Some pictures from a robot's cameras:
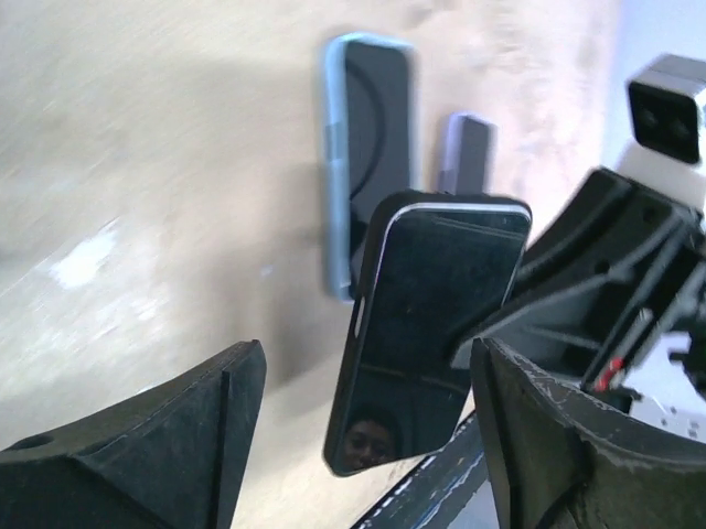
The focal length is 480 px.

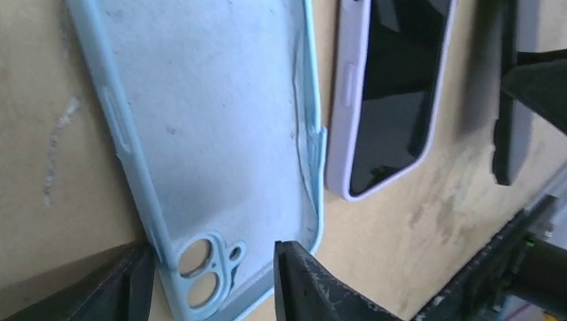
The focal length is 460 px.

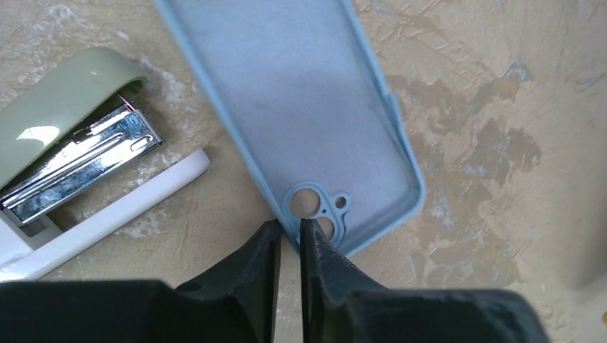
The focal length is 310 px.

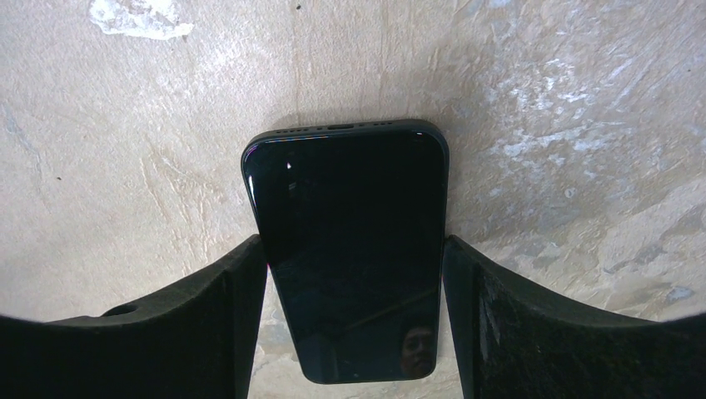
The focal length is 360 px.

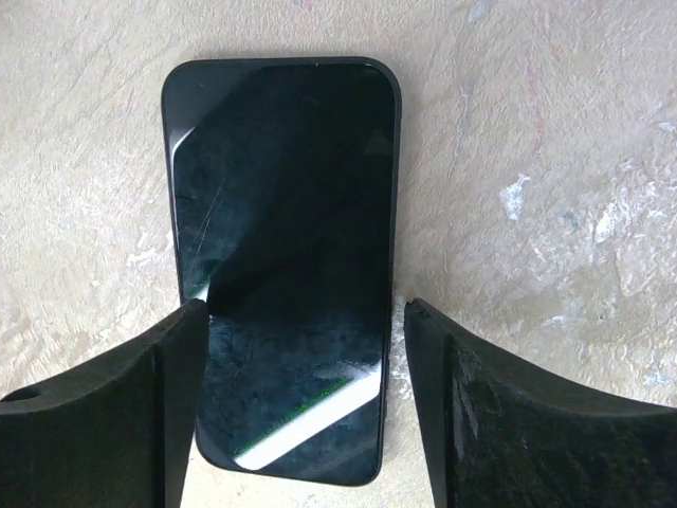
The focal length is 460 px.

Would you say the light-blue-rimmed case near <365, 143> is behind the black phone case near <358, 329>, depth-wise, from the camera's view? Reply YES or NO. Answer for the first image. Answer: YES
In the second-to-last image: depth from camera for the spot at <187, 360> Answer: I'd say 7.6 cm.
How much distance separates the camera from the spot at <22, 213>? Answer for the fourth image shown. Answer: It's 17.0 cm away.
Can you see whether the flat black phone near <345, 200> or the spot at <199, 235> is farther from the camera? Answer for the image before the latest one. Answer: I'd go with the spot at <199, 235>.
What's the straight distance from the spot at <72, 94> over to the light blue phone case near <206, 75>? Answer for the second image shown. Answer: It's about 4.2 cm.
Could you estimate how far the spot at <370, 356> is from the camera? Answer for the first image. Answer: Roughly 19.8 cm from the viewpoint.
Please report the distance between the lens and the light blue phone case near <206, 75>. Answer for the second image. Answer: That's 14.2 cm.
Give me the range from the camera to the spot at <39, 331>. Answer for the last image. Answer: Roughly 17.9 cm.
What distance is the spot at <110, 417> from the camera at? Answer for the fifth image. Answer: Close to 7.3 cm.
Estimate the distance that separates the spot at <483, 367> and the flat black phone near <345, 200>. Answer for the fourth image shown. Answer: ~6.8 cm
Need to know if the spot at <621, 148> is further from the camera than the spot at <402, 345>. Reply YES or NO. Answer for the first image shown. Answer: YES
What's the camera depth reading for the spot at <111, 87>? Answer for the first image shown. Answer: 17.7 cm.
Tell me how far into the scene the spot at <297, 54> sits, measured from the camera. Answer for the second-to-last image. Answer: Looks like 11.6 cm.
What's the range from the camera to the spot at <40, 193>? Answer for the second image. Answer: 11.6 cm from the camera.
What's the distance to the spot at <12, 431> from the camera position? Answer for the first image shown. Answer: Maybe 17.4 cm.
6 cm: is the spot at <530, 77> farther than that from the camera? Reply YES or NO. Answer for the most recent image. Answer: YES
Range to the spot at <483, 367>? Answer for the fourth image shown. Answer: 10.0 cm from the camera.
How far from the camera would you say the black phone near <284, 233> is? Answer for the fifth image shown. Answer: I'd estimate 14.3 cm.
